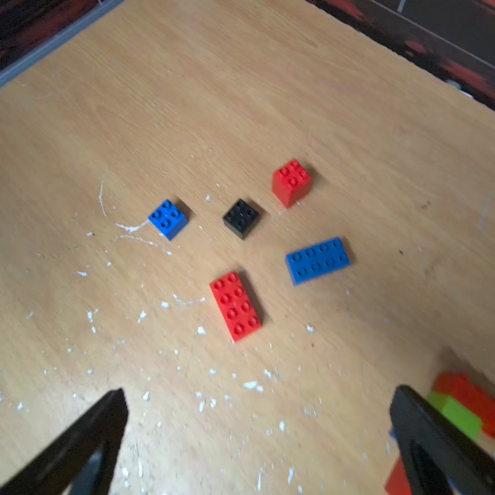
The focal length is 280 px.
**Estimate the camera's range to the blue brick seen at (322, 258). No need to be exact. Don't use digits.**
thirty centimetres

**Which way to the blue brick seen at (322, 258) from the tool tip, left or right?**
right

